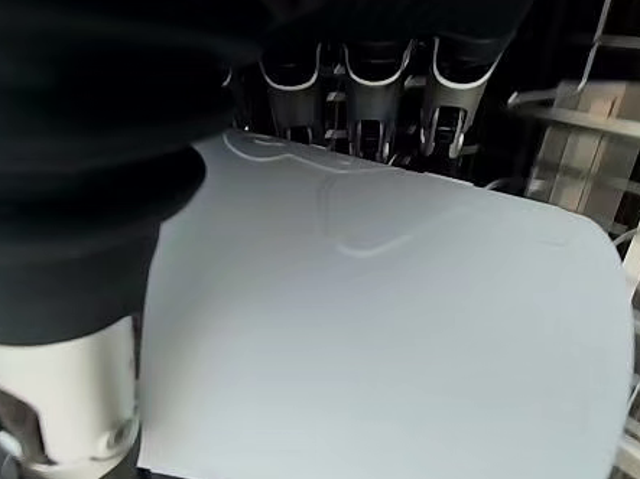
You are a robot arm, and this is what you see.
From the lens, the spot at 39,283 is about 6.2 cm away.
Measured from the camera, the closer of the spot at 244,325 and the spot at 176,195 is the spot at 176,195.
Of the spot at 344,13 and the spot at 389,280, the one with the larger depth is the spot at 389,280.
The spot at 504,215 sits 11.0 cm from the camera.
